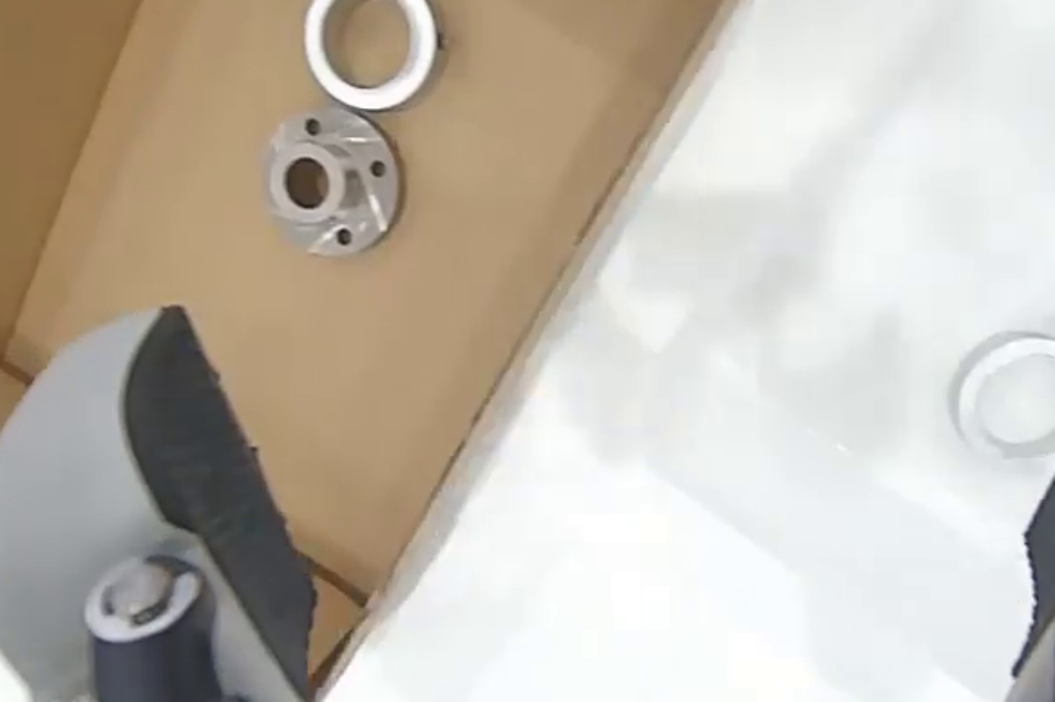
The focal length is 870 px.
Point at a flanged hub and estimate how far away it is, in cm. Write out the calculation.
Pixel: (337, 181)
Edges: (333, 109), (333, 256)
Span in pixels = 256 − 109 = 147 px
True span ≈ 5.5 cm
Distance from the camera = focal length × true span / span in pixels = 870 × 5.5 / 147 = 32.6 cm
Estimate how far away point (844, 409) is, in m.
0.320
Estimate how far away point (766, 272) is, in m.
0.314
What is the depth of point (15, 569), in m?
0.079
